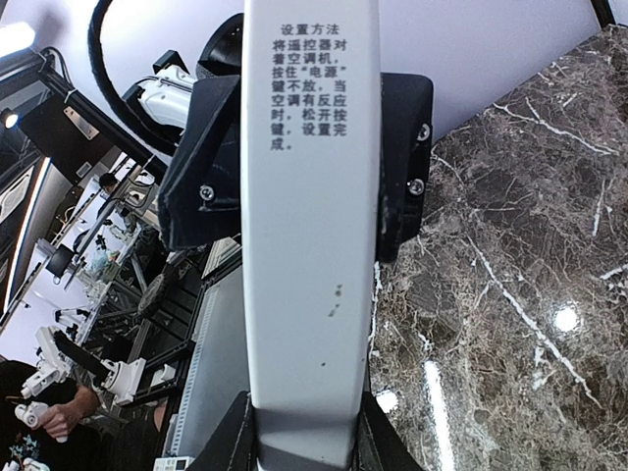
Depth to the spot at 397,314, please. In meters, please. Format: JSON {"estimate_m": 0.432}
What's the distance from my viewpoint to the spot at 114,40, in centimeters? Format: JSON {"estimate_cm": 53.5}
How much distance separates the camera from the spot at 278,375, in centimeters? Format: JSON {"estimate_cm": 8.1}
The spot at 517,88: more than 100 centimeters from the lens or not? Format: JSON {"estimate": false}
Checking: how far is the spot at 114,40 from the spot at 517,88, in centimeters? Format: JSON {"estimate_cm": 80.6}
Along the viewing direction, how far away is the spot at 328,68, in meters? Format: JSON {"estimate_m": 0.066}
